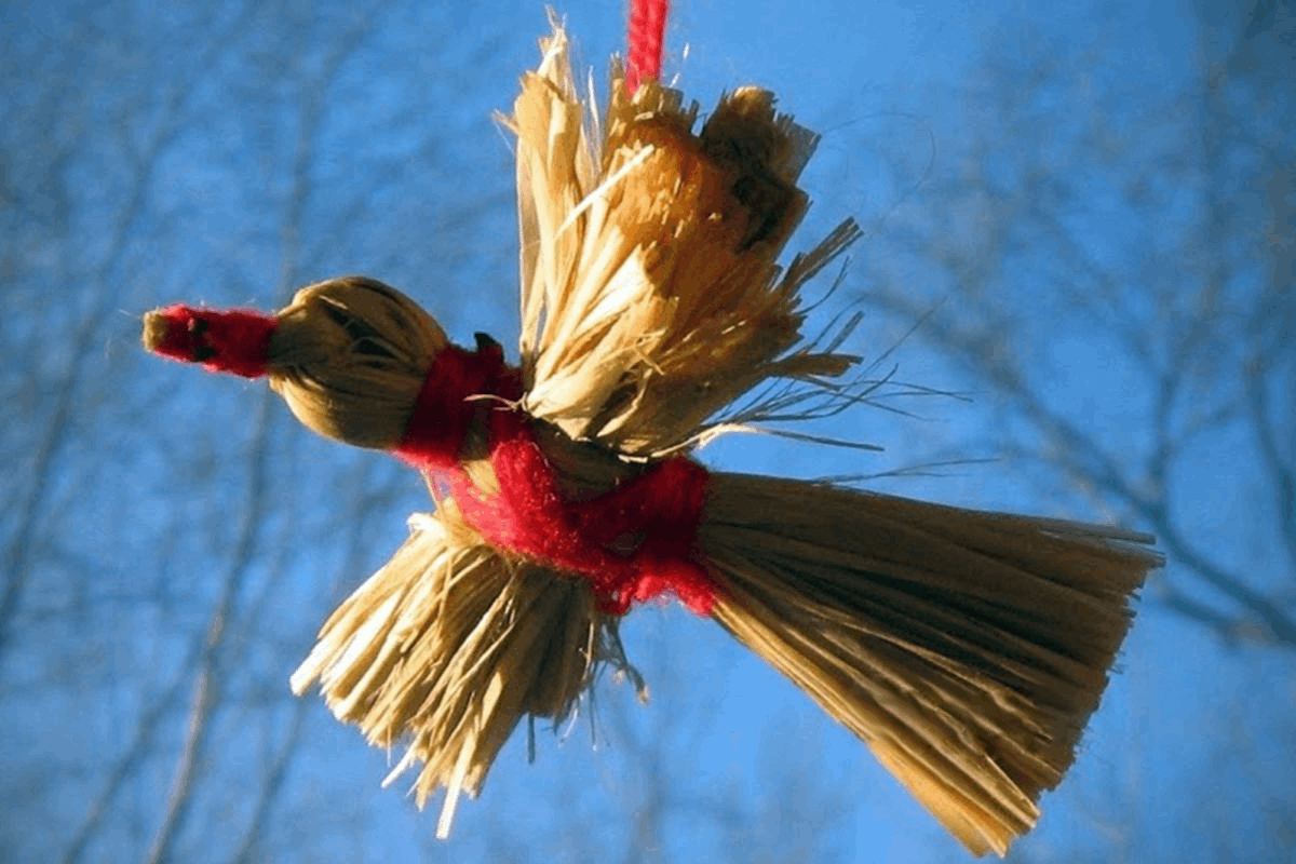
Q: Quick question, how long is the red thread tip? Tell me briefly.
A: I'd say 16 millimetres.
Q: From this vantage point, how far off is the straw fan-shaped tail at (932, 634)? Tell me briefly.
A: About 311 millimetres.
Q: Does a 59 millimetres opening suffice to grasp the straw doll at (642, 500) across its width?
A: Nope.
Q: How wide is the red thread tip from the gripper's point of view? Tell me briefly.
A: 7 millimetres, roughly.
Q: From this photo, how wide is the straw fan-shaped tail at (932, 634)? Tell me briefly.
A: Looks like 35 millimetres.
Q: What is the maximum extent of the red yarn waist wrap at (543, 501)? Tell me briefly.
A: 47 millimetres.
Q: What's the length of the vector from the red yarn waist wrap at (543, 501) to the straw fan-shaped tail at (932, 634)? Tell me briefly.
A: Best guess: 54 millimetres.
